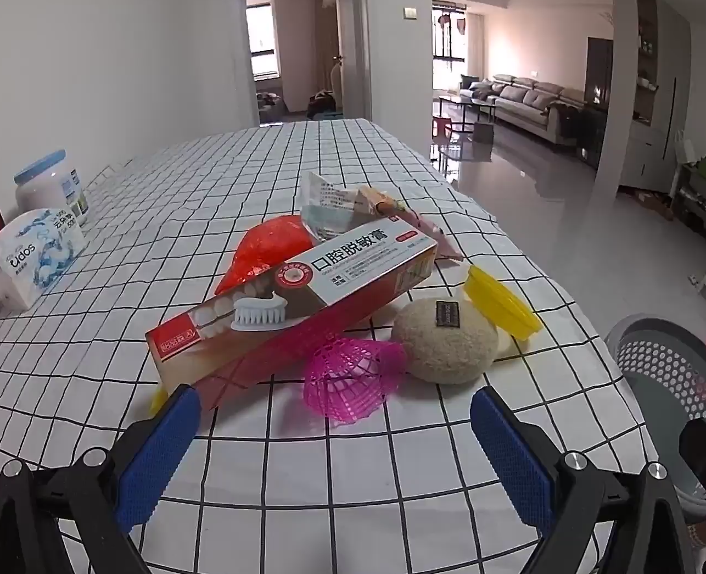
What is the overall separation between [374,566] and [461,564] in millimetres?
47

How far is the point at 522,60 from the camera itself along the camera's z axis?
428.9 cm

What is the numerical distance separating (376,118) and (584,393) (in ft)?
7.266

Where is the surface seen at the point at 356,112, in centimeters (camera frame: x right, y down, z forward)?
(4.2, -138.9, 243.9)

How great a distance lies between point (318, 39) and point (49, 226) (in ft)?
19.131

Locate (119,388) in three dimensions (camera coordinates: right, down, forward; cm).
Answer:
(-19.1, 8.3, 21.9)

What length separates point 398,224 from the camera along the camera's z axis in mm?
263

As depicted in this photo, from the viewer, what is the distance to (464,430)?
7.75 inches

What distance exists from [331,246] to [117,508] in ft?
0.695

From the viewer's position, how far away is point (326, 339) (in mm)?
224

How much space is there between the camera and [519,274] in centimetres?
32.8

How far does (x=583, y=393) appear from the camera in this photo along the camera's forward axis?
0.207 m

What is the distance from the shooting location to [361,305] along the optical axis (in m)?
0.228

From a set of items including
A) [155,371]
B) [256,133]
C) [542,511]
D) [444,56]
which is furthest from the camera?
[444,56]

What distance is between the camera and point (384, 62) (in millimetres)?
1824

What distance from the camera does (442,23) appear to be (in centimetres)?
489.3

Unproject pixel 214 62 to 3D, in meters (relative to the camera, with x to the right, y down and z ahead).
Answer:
(-0.845, -1.423, 1.645)

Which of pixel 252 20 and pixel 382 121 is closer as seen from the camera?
pixel 382 121

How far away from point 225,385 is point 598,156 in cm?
452.1

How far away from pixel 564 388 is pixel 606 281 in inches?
72.23

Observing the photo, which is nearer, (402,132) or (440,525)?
(440,525)

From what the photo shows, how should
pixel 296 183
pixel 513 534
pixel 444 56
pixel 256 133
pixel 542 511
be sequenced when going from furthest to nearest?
pixel 444 56 → pixel 256 133 → pixel 296 183 → pixel 513 534 → pixel 542 511

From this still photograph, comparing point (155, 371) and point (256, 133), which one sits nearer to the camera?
point (155, 371)
